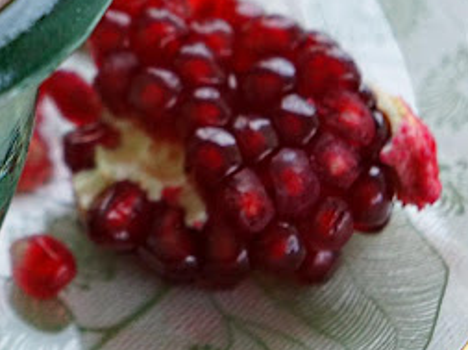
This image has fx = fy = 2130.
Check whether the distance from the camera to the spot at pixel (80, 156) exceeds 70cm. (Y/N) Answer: N.
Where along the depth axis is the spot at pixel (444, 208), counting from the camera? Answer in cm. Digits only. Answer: 26.8
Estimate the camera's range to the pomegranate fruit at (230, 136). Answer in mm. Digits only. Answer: 261
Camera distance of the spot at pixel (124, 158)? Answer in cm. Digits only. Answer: 27.5
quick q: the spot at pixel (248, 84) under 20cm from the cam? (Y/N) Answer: N.
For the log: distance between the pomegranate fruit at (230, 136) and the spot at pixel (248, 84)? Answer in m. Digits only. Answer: 0.009
